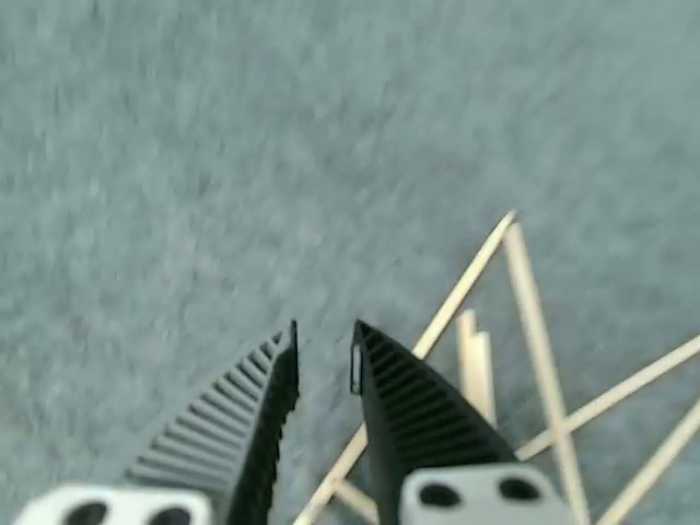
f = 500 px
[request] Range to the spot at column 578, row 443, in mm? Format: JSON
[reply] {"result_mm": 185}
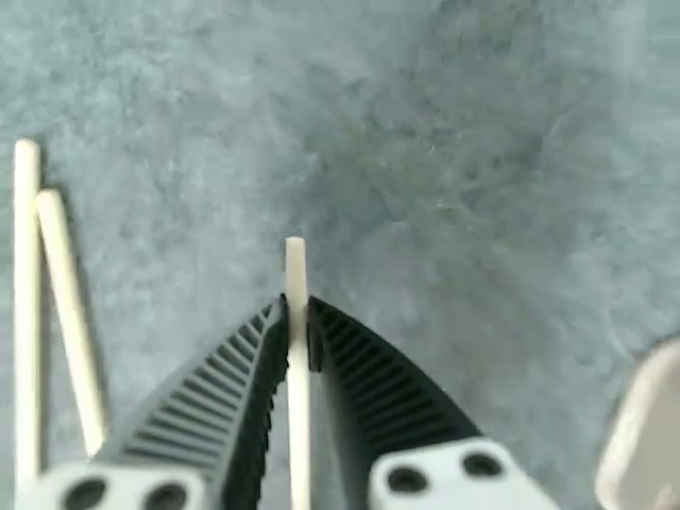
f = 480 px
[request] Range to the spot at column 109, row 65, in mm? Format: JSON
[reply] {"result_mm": 145}
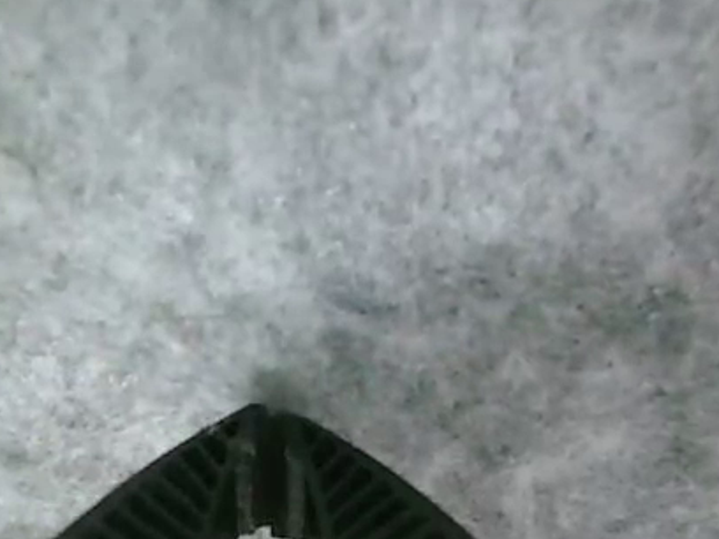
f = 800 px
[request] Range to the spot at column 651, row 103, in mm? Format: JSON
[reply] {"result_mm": 106}
